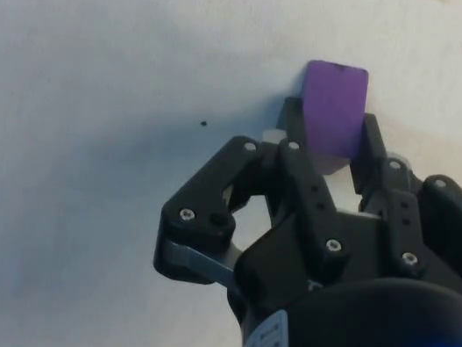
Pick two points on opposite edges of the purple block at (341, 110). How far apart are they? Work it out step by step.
Physical size ≈ 2.7 cm
Edges: (303, 105), (364, 113)
Size in pixels = √((364 - 303)² + (113 - 105)²) = 62 px
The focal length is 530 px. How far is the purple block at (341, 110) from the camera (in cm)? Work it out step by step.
Depth = focal length × physical size / size in pixels = 530 × 2.7 / 62 = 23.1 cm
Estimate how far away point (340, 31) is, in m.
0.237
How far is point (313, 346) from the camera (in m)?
0.109
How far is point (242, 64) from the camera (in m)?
0.244
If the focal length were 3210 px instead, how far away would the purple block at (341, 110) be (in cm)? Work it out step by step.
Depth = focal length × physical size / size in pixels = 3210 × 2.7 / 62 = 139.8 cm
